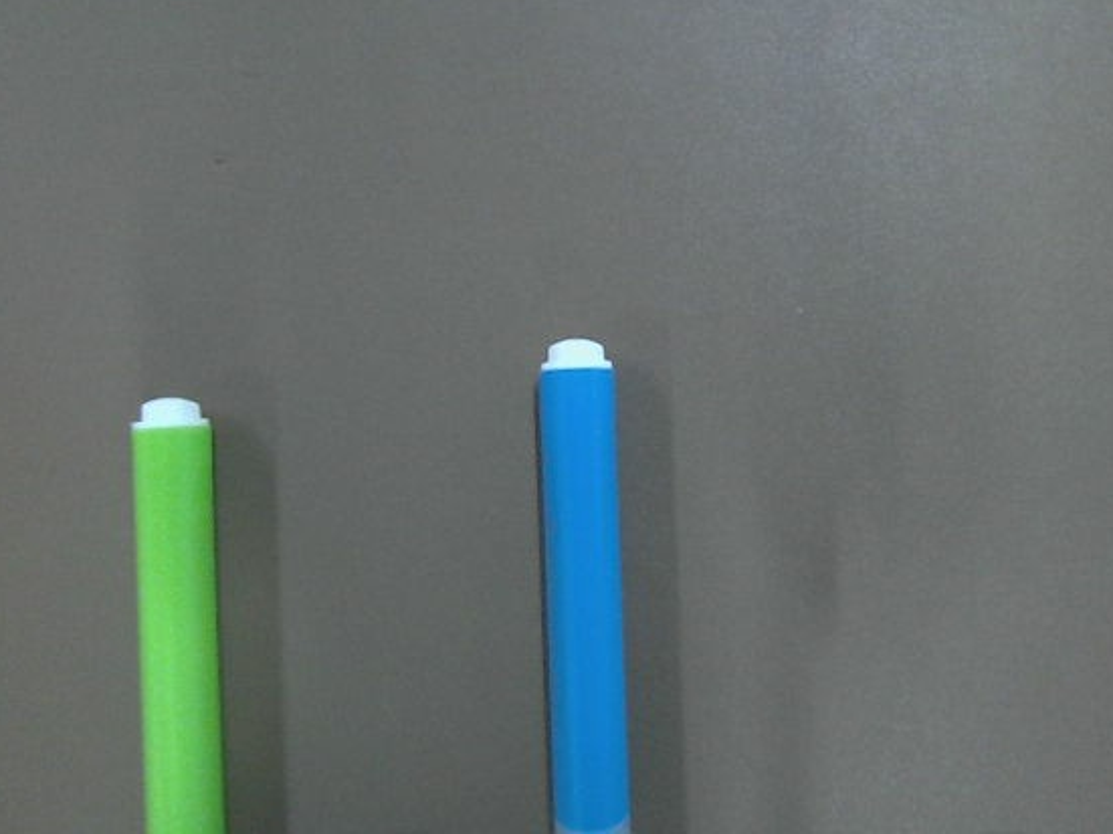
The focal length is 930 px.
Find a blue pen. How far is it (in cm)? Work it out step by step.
Location: (578, 439)
Endpoints: (547, 588), (621, 585)
Size in pixels = √((621 − 547)² + (588 − 585)²) = 74 px
Actual size ≈ 1.5 cm
Depth = focal length × actual size ÷ size in pixels = 930 × 1.5 ÷ 74 = 18.9 cm
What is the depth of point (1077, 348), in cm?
20.3
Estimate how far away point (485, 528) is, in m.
0.204
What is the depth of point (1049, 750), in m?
0.196
